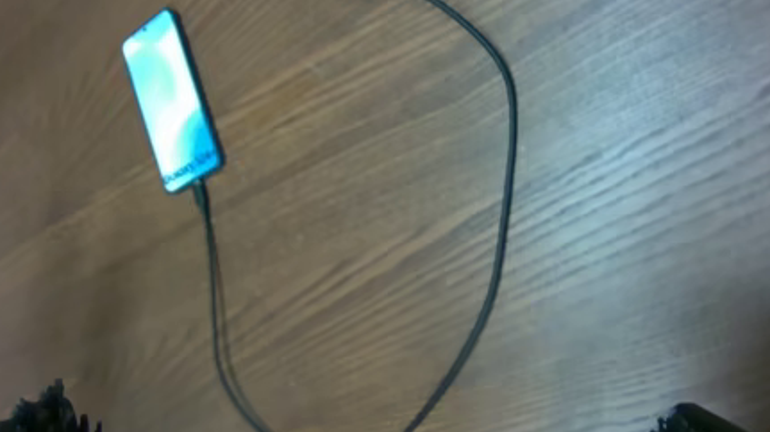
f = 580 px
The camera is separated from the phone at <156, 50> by 21.1 in.
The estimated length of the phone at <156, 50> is 6.3 in.
